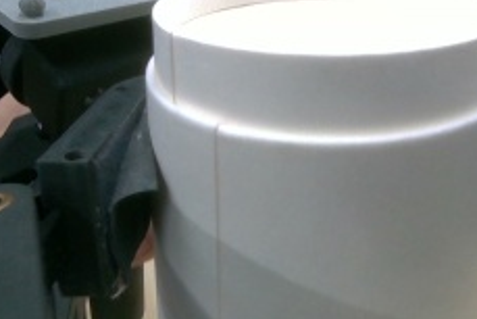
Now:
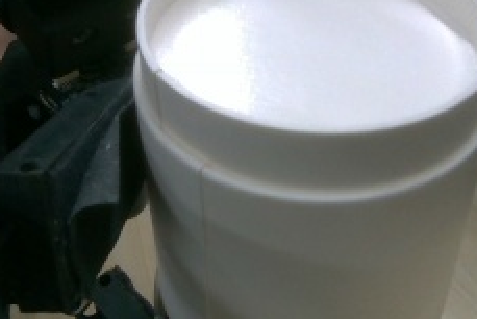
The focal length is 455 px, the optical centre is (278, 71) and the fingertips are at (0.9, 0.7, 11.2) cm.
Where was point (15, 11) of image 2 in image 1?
[30, 66]
